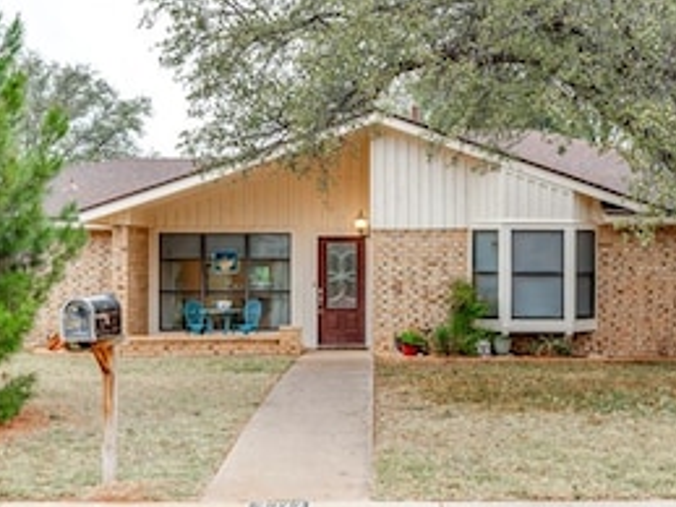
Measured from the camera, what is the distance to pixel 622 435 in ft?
30.2

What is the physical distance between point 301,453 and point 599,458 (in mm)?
2490

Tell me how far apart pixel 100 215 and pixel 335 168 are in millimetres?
4264

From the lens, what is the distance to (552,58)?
36.3 feet

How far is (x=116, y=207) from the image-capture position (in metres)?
18.1

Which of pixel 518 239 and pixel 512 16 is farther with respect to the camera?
pixel 518 239

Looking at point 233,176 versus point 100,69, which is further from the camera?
point 100,69

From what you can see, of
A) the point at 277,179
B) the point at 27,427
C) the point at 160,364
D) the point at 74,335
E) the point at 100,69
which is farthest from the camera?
the point at 100,69

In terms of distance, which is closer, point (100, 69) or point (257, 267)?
point (257, 267)

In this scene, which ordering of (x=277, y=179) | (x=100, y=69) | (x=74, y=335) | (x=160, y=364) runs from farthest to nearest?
(x=100, y=69)
(x=277, y=179)
(x=160, y=364)
(x=74, y=335)

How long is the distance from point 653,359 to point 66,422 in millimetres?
10914

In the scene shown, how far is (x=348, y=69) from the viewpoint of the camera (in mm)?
11429

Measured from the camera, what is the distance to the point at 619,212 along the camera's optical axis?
17499 mm

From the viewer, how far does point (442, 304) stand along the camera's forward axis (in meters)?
17.8

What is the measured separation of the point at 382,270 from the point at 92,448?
9.65 meters

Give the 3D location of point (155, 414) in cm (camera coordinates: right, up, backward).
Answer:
(-192, -170, -1082)

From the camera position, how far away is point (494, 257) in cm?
1767

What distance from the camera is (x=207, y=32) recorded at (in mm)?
12515

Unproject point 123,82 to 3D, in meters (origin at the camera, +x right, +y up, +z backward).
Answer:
(-10.67, 8.57, -51.93)

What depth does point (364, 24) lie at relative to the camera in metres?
10.8

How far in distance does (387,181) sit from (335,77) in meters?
6.36

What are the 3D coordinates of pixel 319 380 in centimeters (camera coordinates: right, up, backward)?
(-24, -178, -1415)

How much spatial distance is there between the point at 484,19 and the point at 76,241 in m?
4.88
